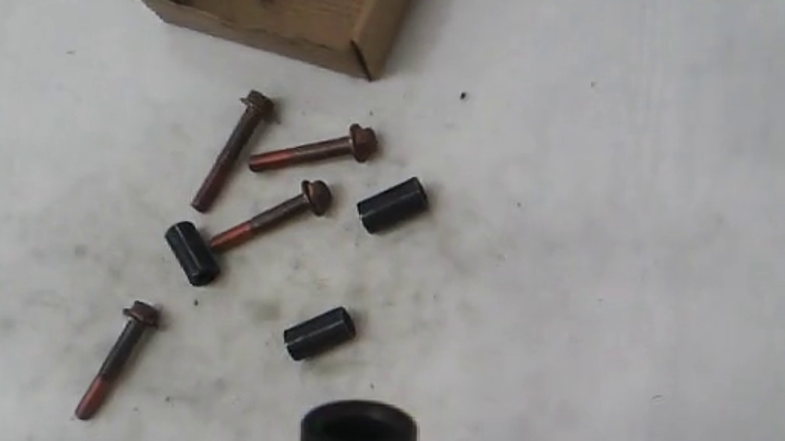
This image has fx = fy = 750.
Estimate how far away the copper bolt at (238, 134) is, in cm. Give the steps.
True size ≈ 7.3 cm
Opposite edges: (192, 205), (265, 96)
Size in the image = √((265 - 192)² + (205 - 96)²) = 131 px
Distance = focal length · true size / size in the image = 750 · 7.3 / 131 = 41.8 cm
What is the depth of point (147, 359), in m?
0.423
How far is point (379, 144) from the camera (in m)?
0.402
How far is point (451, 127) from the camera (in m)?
0.391
